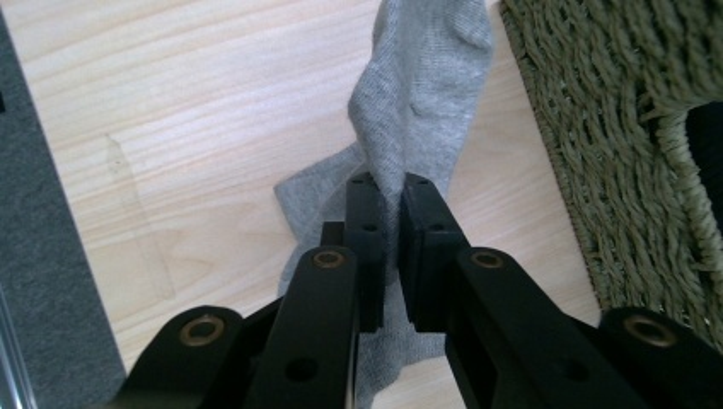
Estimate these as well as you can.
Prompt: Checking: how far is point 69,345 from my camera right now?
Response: Roughly 0.829 m

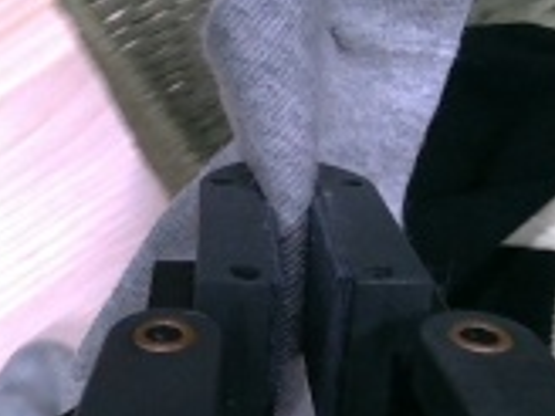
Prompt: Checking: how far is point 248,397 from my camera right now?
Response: Roughly 0.086 m

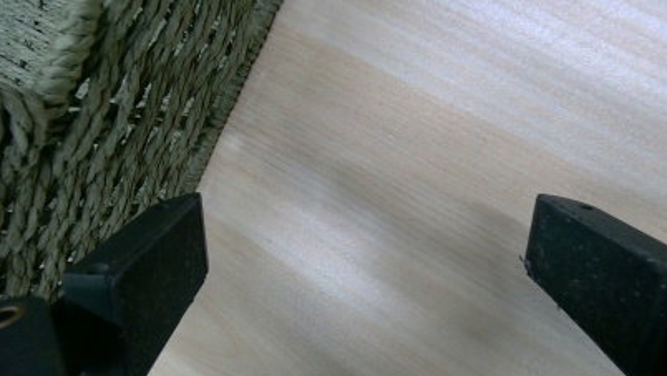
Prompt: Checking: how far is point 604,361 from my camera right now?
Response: Roughly 0.117 m

